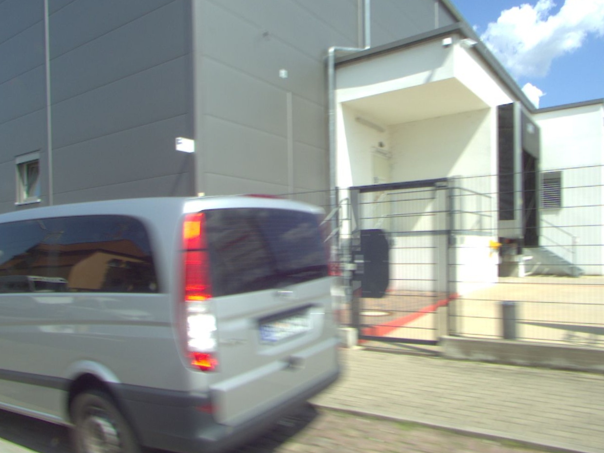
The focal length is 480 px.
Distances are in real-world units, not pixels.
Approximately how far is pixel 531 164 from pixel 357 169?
21.0ft

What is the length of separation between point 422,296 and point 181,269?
27.4ft

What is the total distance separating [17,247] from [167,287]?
232 cm

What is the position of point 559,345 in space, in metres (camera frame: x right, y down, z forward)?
(3.38, 1.50, 6.21)

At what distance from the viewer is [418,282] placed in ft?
35.7

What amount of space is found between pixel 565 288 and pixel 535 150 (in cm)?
469

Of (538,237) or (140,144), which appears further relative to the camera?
(538,237)

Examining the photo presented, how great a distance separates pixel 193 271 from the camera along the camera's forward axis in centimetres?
277

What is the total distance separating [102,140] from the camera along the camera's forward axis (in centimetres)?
1024

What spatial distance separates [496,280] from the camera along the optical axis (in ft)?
42.8

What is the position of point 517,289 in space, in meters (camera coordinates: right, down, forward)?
(5.13, 1.45, 11.37)

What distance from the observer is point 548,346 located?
6.22 m

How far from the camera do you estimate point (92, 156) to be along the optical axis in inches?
411

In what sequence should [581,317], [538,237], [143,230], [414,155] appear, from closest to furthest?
[143,230]
[581,317]
[414,155]
[538,237]

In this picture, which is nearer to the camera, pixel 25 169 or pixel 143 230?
pixel 143 230

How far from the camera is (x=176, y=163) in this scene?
878 centimetres

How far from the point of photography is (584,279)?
48.6ft

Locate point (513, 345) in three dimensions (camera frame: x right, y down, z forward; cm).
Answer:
(238, 129, 534)

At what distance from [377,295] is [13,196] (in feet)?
35.6

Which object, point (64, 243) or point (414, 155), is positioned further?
point (414, 155)

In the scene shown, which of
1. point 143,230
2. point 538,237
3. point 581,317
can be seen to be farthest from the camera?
point 538,237

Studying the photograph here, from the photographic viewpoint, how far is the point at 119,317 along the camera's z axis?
9.74 ft

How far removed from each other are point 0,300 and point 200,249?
2043 millimetres
